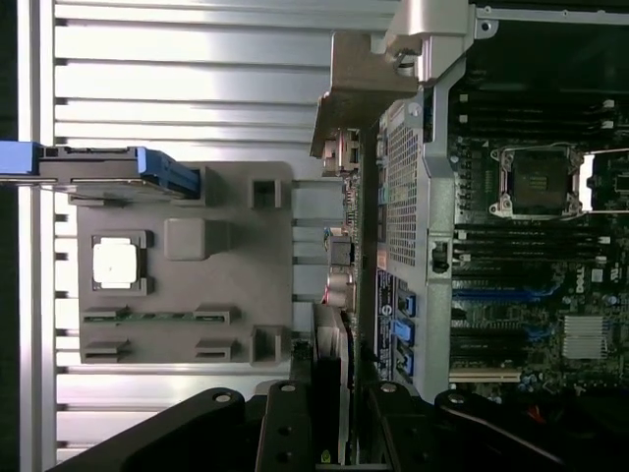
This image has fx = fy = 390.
<question>I want to know how far the spot at pixel (385, 258) is from the camera.
[A] 745 mm
[B] 355 mm</question>
<answer>B</answer>
<question>Does the camera see the computer case near (403, 196) from a shorter distance than the spot at pixel (71, 422)?
[A] Yes
[B] No</question>
<answer>A</answer>
<question>How much distance separates the camera from the spot at pixel (433, 298)?
[A] 163 mm
[B] 242 mm</question>
<answer>B</answer>
<question>Distance of the spot at pixel (229, 372) from the lens?
[A] 252 mm
[B] 408 mm
[C] 156 mm
[D] 659 mm</question>
<answer>B</answer>
<question>dist the spot at pixel (433, 298) to the computer case near (403, 196)?
[A] 93 mm
[B] 329 mm
[C] 175 mm
[D] 49 mm</question>
<answer>A</answer>
<question>Estimate the camera's range to the spot at pixel (234, 351).
[A] 602 mm
[B] 391 mm
[C] 254 mm
[D] 928 mm</question>
<answer>B</answer>
<question>Where along the depth axis is the spot at pixel (473, 51), counting from the camera?
[A] 30 mm
[B] 302 mm
[C] 140 mm
[D] 65 mm</question>
<answer>B</answer>
<question>Give me the range from the camera to the spot at pixel (91, 436).
[A] 242 mm
[B] 406 mm</question>
<answer>B</answer>
